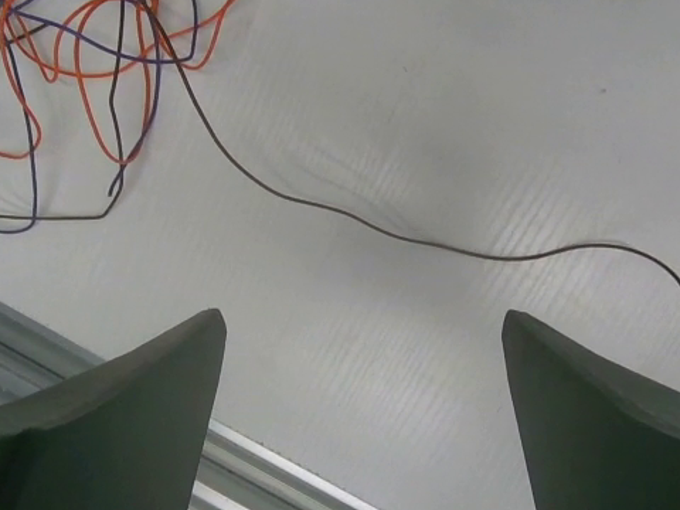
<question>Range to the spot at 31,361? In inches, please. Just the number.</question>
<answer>13.7</answer>
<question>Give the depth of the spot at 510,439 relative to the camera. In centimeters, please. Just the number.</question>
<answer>31.0</answer>
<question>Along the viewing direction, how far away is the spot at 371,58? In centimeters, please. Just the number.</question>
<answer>29.1</answer>
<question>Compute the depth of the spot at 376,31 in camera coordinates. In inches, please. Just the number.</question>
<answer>11.4</answer>
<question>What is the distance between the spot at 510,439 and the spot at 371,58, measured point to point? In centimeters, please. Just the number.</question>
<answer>22.3</answer>
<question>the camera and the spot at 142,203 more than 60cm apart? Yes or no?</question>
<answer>No.</answer>
